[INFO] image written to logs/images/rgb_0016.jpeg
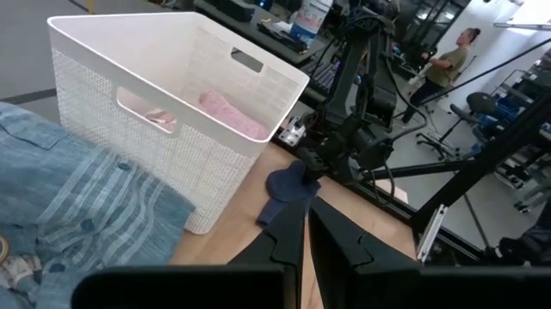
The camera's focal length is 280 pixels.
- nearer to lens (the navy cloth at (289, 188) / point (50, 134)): Point (50, 134)
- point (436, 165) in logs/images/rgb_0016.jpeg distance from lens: 679 millimeters
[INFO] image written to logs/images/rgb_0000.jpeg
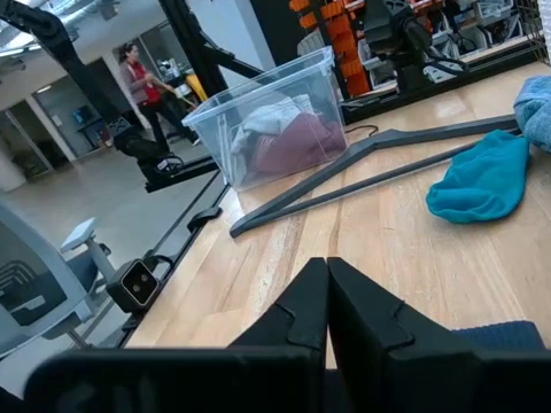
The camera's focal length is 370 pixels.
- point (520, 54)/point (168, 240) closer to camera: Point (520, 54)
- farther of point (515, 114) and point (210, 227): Point (210, 227)
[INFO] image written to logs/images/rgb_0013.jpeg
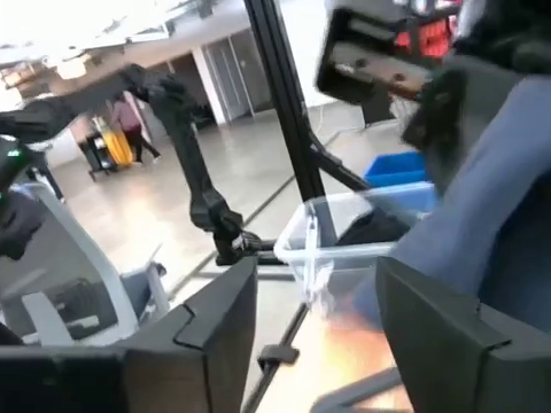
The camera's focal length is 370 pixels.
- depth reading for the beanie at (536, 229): 118 millimeters
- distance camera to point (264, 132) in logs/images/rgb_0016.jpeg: 607 millimeters
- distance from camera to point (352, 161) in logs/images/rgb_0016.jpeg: 601 millimeters
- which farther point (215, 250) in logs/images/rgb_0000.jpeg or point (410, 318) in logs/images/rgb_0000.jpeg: Point (215, 250) in logs/images/rgb_0000.jpeg
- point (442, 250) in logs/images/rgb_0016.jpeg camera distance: 765 millimeters
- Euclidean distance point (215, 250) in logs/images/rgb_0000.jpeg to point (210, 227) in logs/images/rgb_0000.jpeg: 87 millimeters
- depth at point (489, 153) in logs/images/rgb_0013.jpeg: 110 millimeters
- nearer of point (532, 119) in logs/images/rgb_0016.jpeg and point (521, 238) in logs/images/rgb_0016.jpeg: Point (532, 119) in logs/images/rgb_0016.jpeg
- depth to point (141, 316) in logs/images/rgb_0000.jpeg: 443 millimeters
